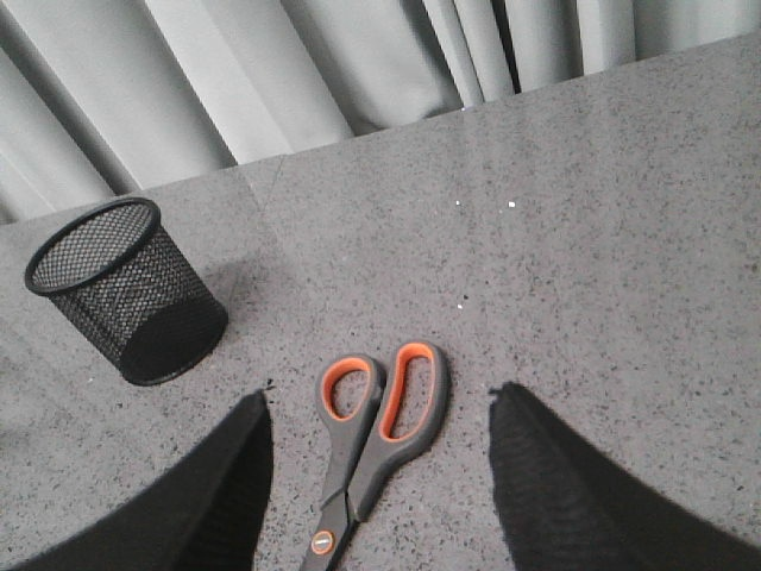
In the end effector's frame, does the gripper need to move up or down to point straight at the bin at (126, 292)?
Down.
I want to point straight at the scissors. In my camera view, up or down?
Down.
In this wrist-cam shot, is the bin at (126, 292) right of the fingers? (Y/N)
N.
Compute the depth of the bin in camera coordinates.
Approximately 13.7 in.
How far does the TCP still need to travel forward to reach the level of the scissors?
Approximately 5.8 in.
